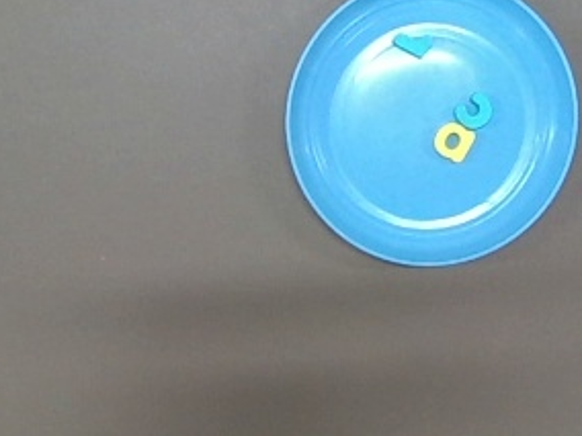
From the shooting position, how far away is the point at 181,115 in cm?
56.2

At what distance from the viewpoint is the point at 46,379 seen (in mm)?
591

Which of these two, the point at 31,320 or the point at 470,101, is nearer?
the point at 470,101

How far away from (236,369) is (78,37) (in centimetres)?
26.2

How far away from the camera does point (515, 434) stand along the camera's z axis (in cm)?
58.8

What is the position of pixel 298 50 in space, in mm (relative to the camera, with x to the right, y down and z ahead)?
(5, -116, 554)

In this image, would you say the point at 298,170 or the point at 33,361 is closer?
the point at 298,170

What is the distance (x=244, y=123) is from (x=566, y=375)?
30.0cm

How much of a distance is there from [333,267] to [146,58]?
0.647ft

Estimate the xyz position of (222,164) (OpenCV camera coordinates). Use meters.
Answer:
(-0.048, -0.038, 0.566)

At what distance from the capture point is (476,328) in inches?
22.75

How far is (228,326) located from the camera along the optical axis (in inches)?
22.91

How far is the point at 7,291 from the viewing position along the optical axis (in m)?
0.582

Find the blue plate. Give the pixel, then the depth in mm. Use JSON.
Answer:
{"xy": [361, 179], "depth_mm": 558}

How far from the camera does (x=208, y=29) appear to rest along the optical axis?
554 mm

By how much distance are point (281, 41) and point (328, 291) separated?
18.0cm

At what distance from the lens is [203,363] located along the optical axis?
58.6 centimetres
